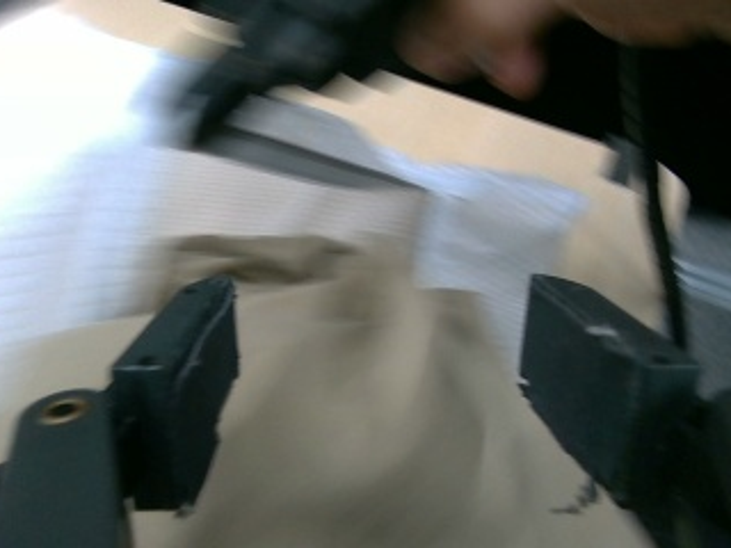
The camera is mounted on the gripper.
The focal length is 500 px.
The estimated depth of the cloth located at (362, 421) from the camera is two hundred twenty-nine millimetres.
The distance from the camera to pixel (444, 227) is three hundred thirteen millimetres.
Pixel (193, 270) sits two hundred eighty-two millimetres from the camera.
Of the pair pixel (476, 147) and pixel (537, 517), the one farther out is pixel (476, 147).
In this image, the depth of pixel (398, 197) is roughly three hundred twenty-four millimetres.
